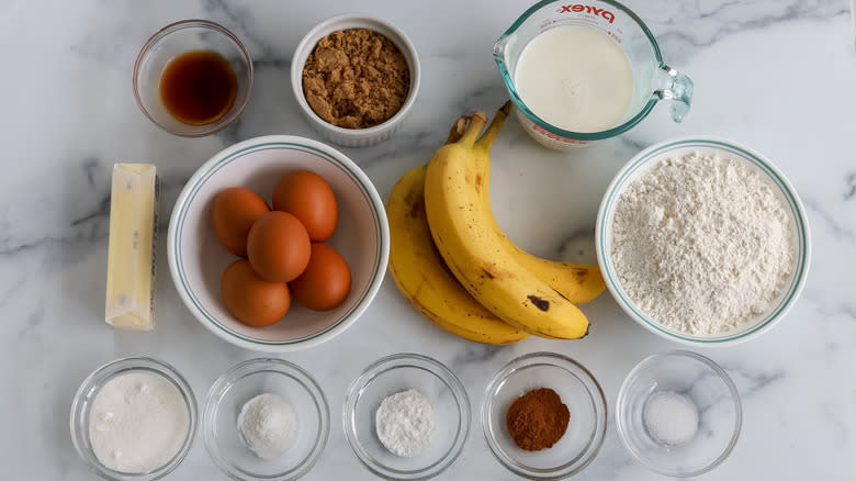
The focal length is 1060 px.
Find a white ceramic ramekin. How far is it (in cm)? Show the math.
Location: (353, 133)
Edge pixels: (349, 13), (359, 146)
Apparent span = sqrt((359 - 349)**2 + (146 - 13)**2) = 133 px
Physical span ~ 9.6 cm
Depth = focal length * physical span / apparent span = 1060 * 9.6 / 133 = 76.5 cm
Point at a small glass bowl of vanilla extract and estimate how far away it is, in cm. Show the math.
Location: (193, 78)
Edge pixels: (136, 100), (249, 55)
Apparent span = sqrt((249 - 136)**2 + (100 - 55)**2) = 122 px
Physical span ~ 9.1 cm
Depth = focal length * physical span / apparent span = 1060 * 9.1 / 122 = 79.1 cm
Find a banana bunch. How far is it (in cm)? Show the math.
Location: (476, 250)
Edge pixels: (415, 169), (542, 336)
Apparent span = sqrt((542 - 415)**2 + (336 - 169)**2) = 210 px
Physical span ~ 14.8 cm
Depth = focal length * physical span / apparent span = 1060 * 14.8 / 210 = 74.7 cm
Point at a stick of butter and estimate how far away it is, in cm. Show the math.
Location: (133, 247)
Edge pixels: (128, 328), (135, 164)
Apparent span = sqrt((135 - 128)**2 + (328 - 164)**2) = 164 px
Physical span ~ 11.6 cm
Depth = focal length * physical span / apparent span = 1060 * 11.6 / 164 = 75.0 cm
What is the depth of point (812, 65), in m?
0.824
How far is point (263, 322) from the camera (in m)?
0.711
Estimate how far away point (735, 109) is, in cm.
81.8
